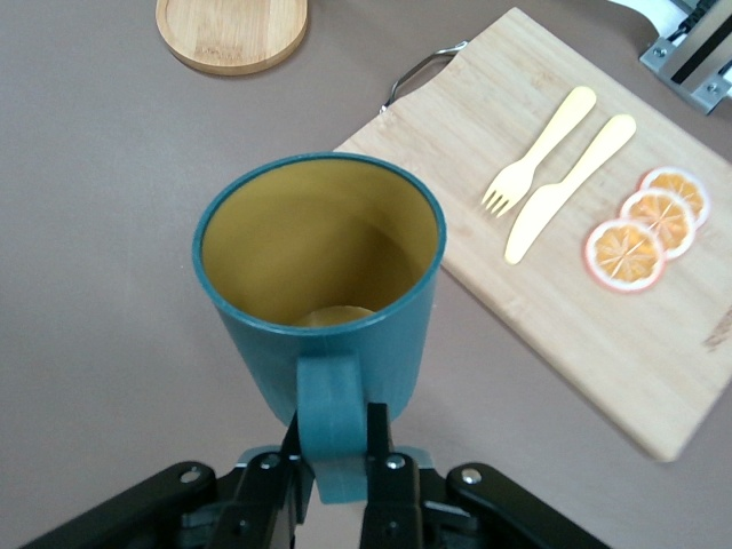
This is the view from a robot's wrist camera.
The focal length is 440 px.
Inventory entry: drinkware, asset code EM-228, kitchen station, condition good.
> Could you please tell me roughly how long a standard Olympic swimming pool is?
50 metres
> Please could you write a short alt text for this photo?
A robot gripper holds a mug by its handle near a cutting board with a fork, a knife and citrus slices.
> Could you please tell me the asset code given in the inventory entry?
The asset code is EM-228.
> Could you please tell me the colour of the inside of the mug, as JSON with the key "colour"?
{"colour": "yellow"}
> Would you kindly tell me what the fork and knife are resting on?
On a wooden cutting board
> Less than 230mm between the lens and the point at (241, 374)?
nope
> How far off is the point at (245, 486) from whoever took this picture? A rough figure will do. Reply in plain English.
Roughly 107mm from the viewpoint.
